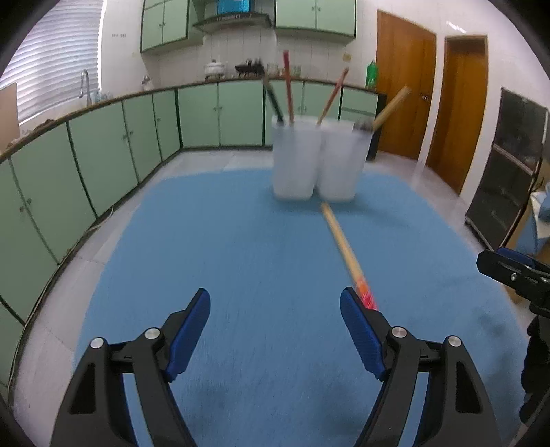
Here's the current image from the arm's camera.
From this vantage point, how far off is the surface at <393, 73>, in m? Just the number.
Answer: 1.68
How far away does the surface at <233, 255> sit from the point where this was shot, in m? Just the number.
Answer: 0.24
depth from camera for the surface at <293, 145>
(Unit: m) Just the number.
Answer: 0.27
What distance separates the surface at <218, 152> from the camera, in m? Just the number.
Answer: 2.03
need distance the surface at <241, 66> to the surface at <393, 73>
(Unit: m) Just the number.
Answer: 1.79
